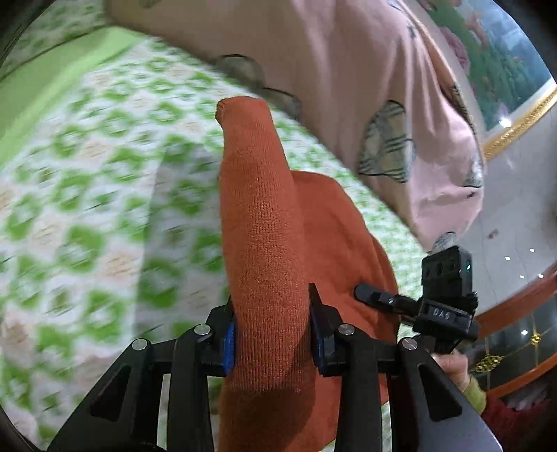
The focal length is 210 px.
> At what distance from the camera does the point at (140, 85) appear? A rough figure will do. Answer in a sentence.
Relative to the camera, the point at (140, 85) sits at a depth of 7 inches.
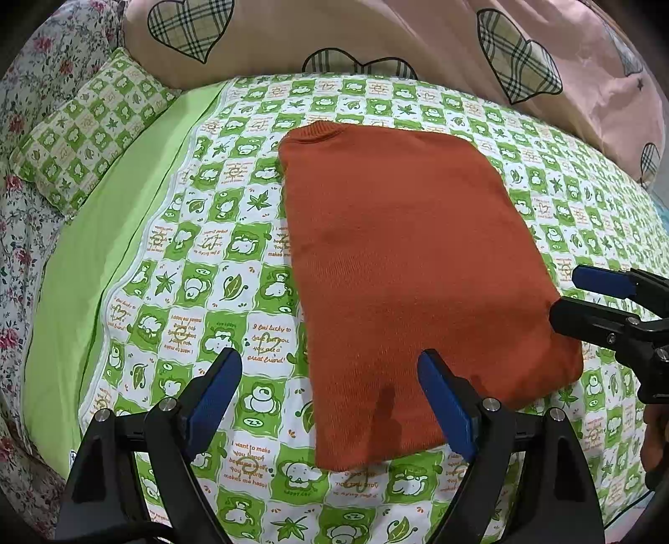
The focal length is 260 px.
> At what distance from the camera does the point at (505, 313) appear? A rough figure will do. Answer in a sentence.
Relative to the camera, the point at (505, 313) sits at a depth of 6 inches.
